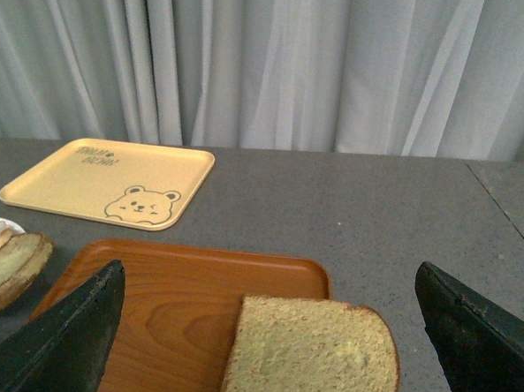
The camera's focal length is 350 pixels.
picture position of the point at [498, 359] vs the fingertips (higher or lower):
lower
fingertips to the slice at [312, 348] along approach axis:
0.13 m
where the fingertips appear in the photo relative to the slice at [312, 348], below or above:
above
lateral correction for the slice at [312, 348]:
right
